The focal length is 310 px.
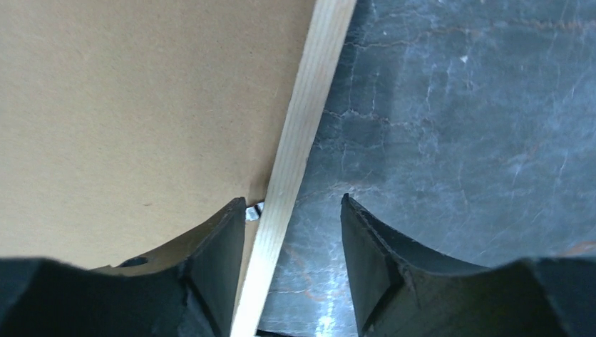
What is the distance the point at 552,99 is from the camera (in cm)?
13.8

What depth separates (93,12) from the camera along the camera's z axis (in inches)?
5.37

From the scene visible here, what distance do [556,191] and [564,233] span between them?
2.7 centimetres

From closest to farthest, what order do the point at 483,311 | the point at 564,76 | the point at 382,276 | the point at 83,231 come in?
the point at 483,311 < the point at 382,276 < the point at 564,76 < the point at 83,231

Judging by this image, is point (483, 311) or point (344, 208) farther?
point (344, 208)

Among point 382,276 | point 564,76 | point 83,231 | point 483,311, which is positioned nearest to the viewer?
point 483,311

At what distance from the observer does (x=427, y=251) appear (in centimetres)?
8.2

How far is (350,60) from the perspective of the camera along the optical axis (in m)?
0.140

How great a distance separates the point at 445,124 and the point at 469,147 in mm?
18

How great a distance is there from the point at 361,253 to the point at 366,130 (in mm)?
70

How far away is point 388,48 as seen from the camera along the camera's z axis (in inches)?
5.37

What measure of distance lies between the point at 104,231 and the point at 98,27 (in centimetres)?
11.4

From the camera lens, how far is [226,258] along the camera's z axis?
0.338 ft

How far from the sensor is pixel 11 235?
191 millimetres

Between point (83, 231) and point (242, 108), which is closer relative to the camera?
point (242, 108)

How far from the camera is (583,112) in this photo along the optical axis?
0.138 meters

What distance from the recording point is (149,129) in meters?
0.153

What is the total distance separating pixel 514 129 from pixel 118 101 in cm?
19.0

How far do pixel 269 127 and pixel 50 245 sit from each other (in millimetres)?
163

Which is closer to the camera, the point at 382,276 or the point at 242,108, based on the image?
the point at 382,276

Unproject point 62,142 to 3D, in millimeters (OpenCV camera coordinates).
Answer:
(-125, -14, 161)

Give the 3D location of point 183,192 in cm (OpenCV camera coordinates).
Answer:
(-6.2, 1.3, 16.7)

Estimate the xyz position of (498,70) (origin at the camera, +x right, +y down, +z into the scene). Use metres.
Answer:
(0.088, -0.043, 0.135)
